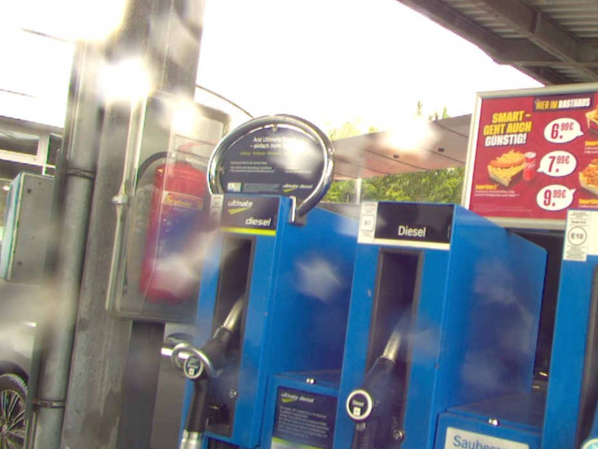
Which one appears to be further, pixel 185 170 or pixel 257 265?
pixel 185 170

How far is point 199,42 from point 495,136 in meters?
0.98

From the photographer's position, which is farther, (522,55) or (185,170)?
(185,170)

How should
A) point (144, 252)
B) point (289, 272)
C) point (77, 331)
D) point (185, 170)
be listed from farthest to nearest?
point (77, 331)
point (185, 170)
point (144, 252)
point (289, 272)

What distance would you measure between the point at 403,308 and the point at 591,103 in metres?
0.77

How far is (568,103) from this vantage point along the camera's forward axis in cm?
138

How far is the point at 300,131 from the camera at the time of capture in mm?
1489

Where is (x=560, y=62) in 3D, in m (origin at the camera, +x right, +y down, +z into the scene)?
(0.57, -0.34, 1.36)

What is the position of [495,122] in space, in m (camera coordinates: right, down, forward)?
(0.46, -0.23, 1.49)

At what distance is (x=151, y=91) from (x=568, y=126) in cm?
134

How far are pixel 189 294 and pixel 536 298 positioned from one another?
3.21ft

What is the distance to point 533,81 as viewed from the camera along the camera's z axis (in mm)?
1367

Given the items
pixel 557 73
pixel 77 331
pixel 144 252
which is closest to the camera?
pixel 557 73

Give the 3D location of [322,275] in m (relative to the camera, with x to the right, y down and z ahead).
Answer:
(0.05, 0.11, 1.41)

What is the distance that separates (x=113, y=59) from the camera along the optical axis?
83.7 inches

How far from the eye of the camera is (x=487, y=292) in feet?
4.05

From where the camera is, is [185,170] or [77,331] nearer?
[185,170]

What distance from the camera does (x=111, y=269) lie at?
1.79 meters

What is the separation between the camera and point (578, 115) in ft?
3.93

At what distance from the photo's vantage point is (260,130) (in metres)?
1.52

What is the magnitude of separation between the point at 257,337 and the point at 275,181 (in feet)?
5.26

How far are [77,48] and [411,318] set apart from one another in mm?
1432

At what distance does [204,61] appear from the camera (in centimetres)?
213
